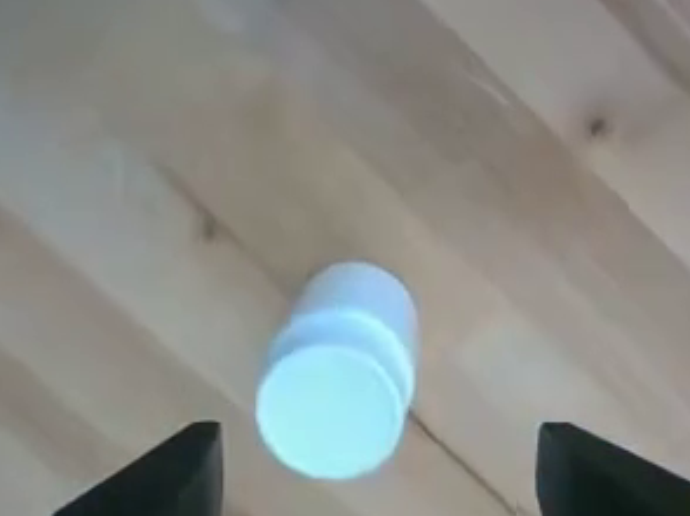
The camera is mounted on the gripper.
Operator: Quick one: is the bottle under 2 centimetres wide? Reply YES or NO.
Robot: NO
